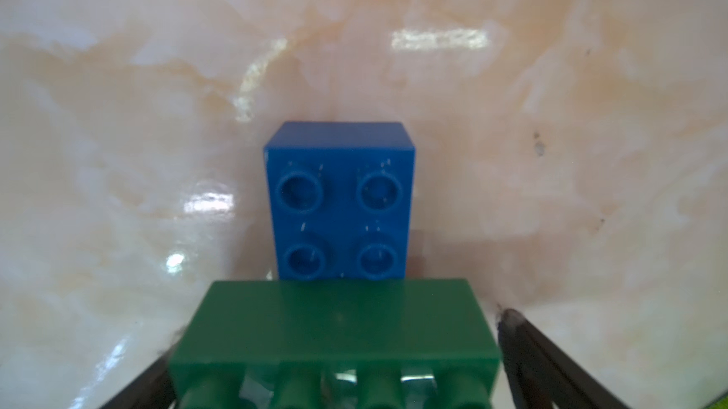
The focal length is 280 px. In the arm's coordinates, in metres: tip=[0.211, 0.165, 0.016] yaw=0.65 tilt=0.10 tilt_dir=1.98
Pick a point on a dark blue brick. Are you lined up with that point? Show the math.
Dark blue brick: pixel (342, 200)
Spot straight below the gripper: (357, 314)
Error right in the image ≈ -0.005 m
Error up in the image ≈ 0.051 m
Image right, in the arm's axes = (cos(yaw), sin(yaw)) = (cos(0.65), sin(0.65)) = (0.796, 0.605)
Image up, in the arm's axes = (-sin(yaw), cos(yaw)) = (-0.605, 0.796)
Move = error right × image right + error up × image up = -0.005 × (0.796, 0.605) + 0.051 × (-0.605, 0.796) = (-0.035, 0.038) m
Target = tip + move = (0.211, 0.165) + (-0.035, 0.038) = (0.176, 0.203) m
Distance to move = √((-0.035)² + 0.038²) = 0.052 m
Lined up (within 0.02 m)? 0.052 ≥ 0.02, so no
